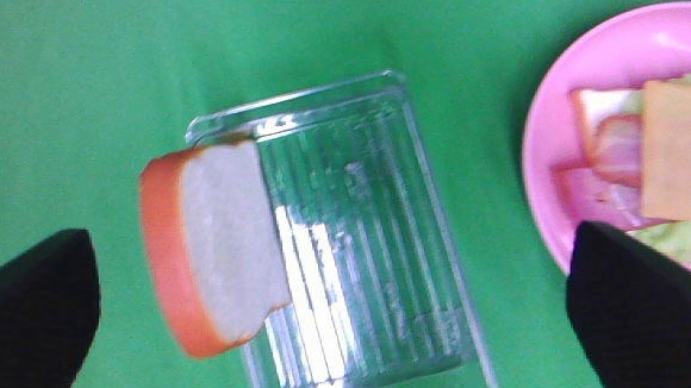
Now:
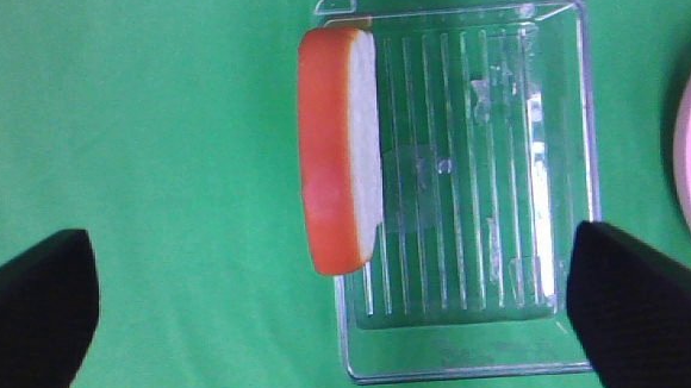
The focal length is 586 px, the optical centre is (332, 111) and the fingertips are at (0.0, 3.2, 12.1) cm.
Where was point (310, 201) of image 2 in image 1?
[162, 299]
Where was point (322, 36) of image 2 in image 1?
[164, 160]
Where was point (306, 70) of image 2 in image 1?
[146, 192]
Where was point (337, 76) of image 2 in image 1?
[170, 193]
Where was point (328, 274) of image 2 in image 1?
[199, 357]
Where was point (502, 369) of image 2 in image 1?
out of view
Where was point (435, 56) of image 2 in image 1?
[312, 148]
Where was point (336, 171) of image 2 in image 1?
[178, 270]
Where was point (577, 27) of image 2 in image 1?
[408, 110]
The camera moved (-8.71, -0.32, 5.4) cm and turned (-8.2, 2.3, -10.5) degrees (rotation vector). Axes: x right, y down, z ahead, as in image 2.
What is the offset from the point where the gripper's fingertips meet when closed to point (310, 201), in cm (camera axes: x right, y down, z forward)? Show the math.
Same point in image 1: (162, 299)
Lens distortion: small
With the camera's turn undone = (162, 299) rotated by (8.2, -2.3, 10.5) degrees = (118, 177)
Shift in x = 118 − 310 = -192 px
Pixels from centre = 118 − 332 = -214 px
Depth = (focal length × move right − pixels from centre × move ahead) ÷ shift = (586 × (-8.71) − (-214) × 5.4) ÷ (-192) = (-5104.06 − (-1155.6)) ÷ (-192) = -3948.46 ÷ (-192) = 20.6 cm
Right of the camera = (x − centre x) × depth ÷ focal length = (310 − 332) × 20.6 ÷ 586 = -0.8 cm
Down from the camera = (y − centre y) × depth ÷ focal length = (201 − 111) × 20.6 ÷ 586 = 3.2 cm
Offset = (right, down, depth) − fingertips = (-0.8, 3.2, 20.6) − (0.0, 3.2, 12.1) = (-0.8, 0.0, 8.5) cm
Would closing now pinch that exact spot? no
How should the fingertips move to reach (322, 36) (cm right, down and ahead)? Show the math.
Same point in image 1: (164, 160)
Lens distortion: small
With the camera's turn undone = (164, 160) rotated by (8.2, -2.3, 10.5) degrees = (139, 42)
Shift in x = 139 − 322 = -183 px
Pixels from centre = 139 − 332 = -193 px
Depth = (focal length × move right − pixels from centre × move ahead) ÷ shift = (586 × (-8.71) − (-193) × 5.4) ÷ (-183) = (-5104.06 − (-1042.2)) ÷ (-183) = -4061.86 ÷ (-183) = 22.2 cm
Right of the camera = (x − centre x) × depth ÷ focal length = (322 − 332) × 22.2 ÷ 586 = -0.4 cm
Down from the camera = (y − centre y) × depth ÷ focal length = (36 − 111) × 22.2 ÷ 586 = -2.8 cm
Offset = (right, down, depth) − fingertips = (-0.4, -2.8, 22.2) − (0.0, 3.2, 12.1) = (-0.4, -6.0, 10.1) cm
Would closing now pinch that exact spot? no
